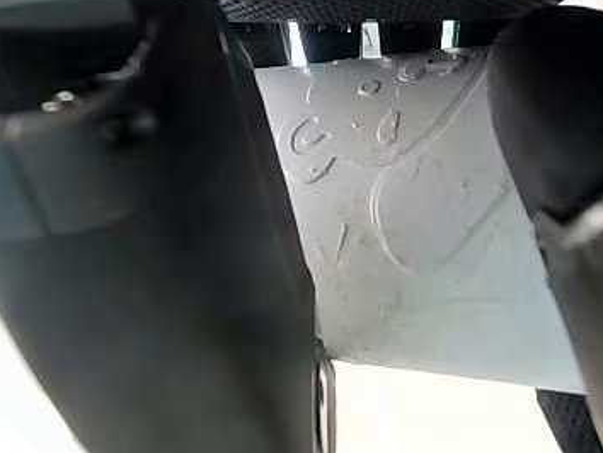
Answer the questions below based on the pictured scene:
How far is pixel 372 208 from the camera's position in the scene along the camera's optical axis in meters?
0.095

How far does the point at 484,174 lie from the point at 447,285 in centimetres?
2.0

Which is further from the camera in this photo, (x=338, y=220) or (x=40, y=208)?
(x=338, y=220)

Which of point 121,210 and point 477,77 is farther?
point 477,77

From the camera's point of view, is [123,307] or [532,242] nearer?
[123,307]

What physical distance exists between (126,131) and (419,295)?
5.8 centimetres

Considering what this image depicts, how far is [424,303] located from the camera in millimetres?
89

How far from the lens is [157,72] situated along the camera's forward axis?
0.159 feet

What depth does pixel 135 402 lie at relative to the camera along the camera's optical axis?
61 mm

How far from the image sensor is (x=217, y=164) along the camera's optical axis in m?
0.054

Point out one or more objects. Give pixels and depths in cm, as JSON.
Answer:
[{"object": "cup", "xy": [411, 254], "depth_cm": 9.0}]

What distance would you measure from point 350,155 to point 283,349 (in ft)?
0.148

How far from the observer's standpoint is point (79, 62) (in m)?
0.052

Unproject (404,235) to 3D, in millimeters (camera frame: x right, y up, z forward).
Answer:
(18, -2, 91)

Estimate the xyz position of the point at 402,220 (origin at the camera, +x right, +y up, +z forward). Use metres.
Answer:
(0.018, 0.001, 0.092)

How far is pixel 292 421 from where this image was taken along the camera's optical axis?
0.071m

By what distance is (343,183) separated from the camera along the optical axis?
99 millimetres

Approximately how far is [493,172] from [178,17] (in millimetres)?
58
